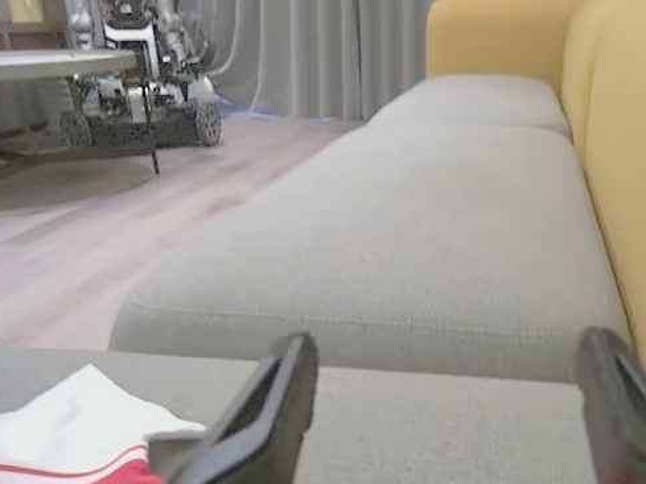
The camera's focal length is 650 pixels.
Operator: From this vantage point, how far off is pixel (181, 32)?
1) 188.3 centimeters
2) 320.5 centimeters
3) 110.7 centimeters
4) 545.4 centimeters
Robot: 2) 320.5 centimeters
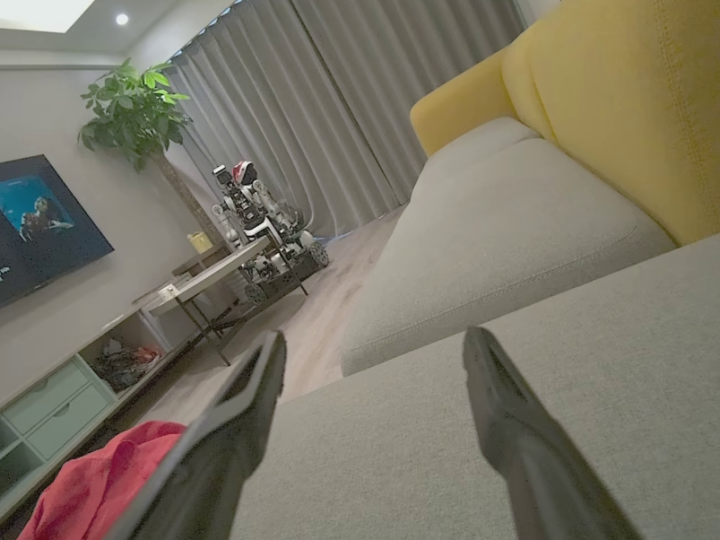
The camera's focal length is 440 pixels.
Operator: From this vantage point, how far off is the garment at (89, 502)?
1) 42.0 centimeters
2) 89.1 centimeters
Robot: 1) 42.0 centimeters
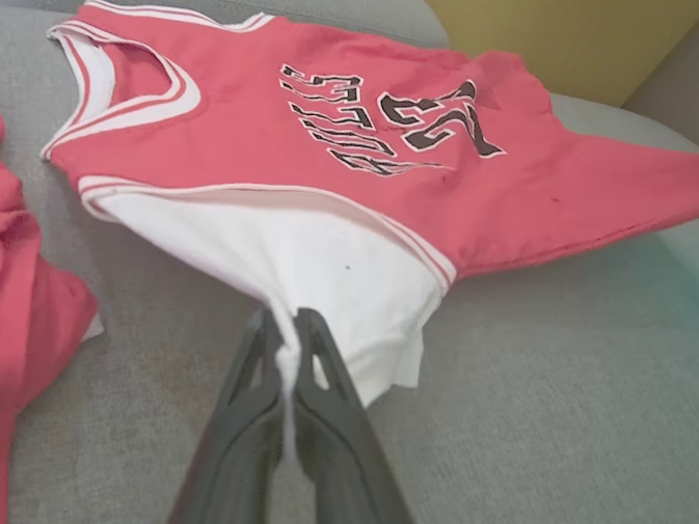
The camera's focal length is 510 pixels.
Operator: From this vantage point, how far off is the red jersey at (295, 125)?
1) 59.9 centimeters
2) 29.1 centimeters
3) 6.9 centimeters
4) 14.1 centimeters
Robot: 2) 29.1 centimeters
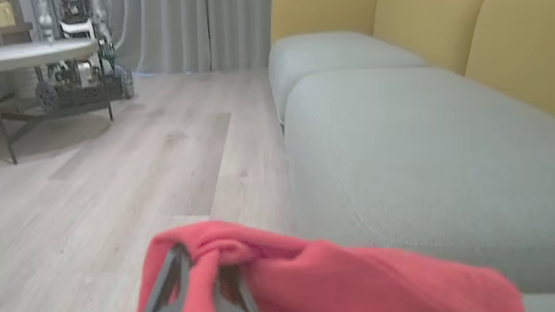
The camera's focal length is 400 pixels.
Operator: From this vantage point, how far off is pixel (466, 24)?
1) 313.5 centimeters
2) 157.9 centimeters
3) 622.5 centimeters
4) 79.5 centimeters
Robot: 2) 157.9 centimeters
